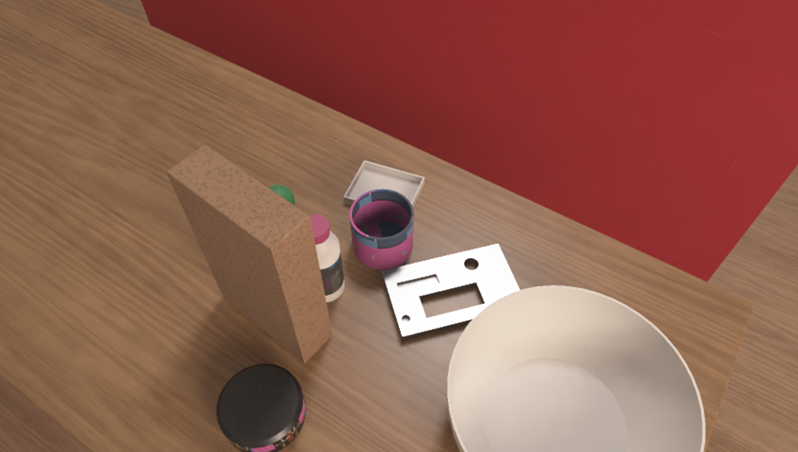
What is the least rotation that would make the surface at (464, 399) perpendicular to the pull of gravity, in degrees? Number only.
53

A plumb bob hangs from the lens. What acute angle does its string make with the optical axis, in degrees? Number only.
37

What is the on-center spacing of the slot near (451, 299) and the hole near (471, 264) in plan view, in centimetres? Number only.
5.5

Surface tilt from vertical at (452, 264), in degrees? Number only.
90

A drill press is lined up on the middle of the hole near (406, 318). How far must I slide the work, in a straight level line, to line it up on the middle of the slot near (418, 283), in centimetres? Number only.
4.9

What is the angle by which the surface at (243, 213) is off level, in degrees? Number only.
0

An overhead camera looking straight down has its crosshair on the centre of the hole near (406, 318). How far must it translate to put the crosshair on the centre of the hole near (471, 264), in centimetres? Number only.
10.7

